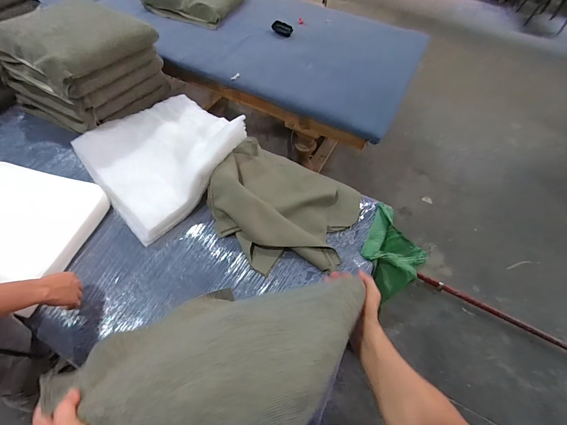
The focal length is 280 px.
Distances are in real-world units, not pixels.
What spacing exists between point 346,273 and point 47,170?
3.635 ft

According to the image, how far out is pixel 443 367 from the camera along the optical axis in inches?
51.86

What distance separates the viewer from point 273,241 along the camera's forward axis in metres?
0.863

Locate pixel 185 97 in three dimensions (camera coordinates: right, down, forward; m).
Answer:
(-0.434, -0.511, 1.224)

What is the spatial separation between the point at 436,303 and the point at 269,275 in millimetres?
1095

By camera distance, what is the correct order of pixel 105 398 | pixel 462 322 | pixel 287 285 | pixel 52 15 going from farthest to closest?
pixel 462 322
pixel 52 15
pixel 287 285
pixel 105 398

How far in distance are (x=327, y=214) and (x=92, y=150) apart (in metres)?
0.885

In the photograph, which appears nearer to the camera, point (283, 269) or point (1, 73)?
point (283, 269)

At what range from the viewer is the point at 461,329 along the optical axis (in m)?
1.389

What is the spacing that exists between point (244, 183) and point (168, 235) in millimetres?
328

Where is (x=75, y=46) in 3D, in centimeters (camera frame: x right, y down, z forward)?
(-65.0, -51.8, 86.2)

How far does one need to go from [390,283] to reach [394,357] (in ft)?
1.696

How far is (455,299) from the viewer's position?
145.7cm

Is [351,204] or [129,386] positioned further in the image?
[351,204]

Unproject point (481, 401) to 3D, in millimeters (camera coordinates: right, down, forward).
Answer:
(876, 837, 1221)

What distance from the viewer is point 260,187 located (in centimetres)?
103.0

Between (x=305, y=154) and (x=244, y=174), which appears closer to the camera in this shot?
(x=244, y=174)

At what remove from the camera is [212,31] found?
1.435 meters

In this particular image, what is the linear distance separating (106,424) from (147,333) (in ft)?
0.711

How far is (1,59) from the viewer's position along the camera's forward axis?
982 mm

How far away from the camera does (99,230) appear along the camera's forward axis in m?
0.889

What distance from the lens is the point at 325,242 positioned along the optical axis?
2.983 feet

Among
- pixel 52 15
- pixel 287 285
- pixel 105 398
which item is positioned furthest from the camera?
pixel 52 15
